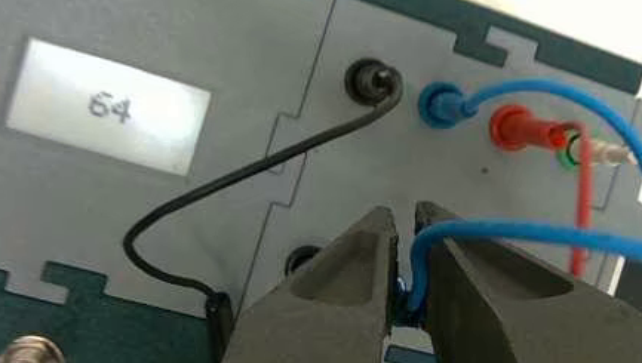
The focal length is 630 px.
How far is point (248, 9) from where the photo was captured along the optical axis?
0.576 feet

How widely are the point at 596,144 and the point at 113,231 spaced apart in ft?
0.458

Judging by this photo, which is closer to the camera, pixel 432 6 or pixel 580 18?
pixel 432 6

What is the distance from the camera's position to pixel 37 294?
0.183m

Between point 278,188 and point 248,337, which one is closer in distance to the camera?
point 248,337

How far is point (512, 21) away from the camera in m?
0.183

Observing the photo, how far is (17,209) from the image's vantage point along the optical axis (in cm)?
17.9

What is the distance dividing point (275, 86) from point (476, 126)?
0.061 m

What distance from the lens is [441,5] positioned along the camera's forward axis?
0.180 meters

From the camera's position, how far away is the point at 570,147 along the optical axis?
0.615 feet

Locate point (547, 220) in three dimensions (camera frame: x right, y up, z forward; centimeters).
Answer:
(7.1, -1.2, 19.4)

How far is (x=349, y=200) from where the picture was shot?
0.187m

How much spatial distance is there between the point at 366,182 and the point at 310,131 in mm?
23

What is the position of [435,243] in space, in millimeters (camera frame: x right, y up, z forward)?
(21, -11, 116)

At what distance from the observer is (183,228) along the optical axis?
18.4cm

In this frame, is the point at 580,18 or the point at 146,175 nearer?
the point at 146,175

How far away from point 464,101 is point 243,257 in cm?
7.8
